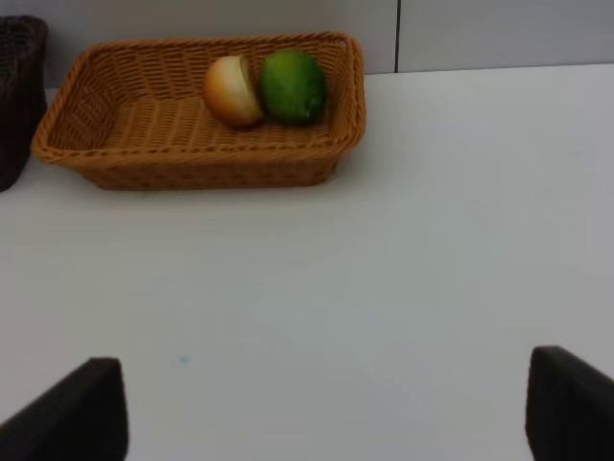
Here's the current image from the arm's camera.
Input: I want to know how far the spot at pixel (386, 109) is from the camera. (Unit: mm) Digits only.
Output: 585
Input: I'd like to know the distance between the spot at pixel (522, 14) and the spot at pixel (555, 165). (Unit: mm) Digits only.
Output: 172
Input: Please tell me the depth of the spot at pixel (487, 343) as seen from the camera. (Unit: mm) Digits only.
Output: 391
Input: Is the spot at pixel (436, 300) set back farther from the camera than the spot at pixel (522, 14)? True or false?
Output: False
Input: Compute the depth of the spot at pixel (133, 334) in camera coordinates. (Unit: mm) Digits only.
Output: 419
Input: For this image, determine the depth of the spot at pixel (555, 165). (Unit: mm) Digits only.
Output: 507
